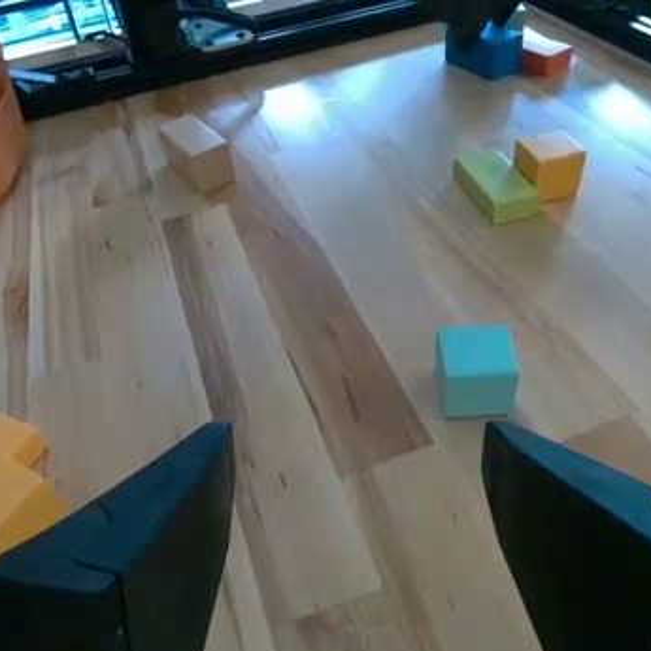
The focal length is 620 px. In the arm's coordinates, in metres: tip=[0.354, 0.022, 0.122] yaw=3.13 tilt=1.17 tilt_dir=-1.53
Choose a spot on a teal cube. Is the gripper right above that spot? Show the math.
Teal cube: pixel (476, 368)
Going straight down, the gripper lands: below the image
Gap right in the image ≈ 0.045 m
Gap up in the image ≈ 0.107 m
Image right, in the arm's axes = (cos(yaw), sin(yaw)) = (cos(3.13), sin(3.13)) = (-1.000, 0.012)
Image up, in the arm's axes = (-sin(yaw), cos(yaw)) = (-0.012, -1.000)
Move = gap right × image right + gap up × image up = 0.045 × (-1.000, 0.012) + 0.107 × (-0.012, -1.000) = (-0.046, -0.106) m
New position = tip + move = (0.354, 0.022) + (-0.046, -0.106) = (0.308, -0.084) m
Distance to move = √((-0.046)² + (-0.106)²) = 0.116 m
Lined up (within 0.02 m)? 0.116 ≥ 0.02, so no
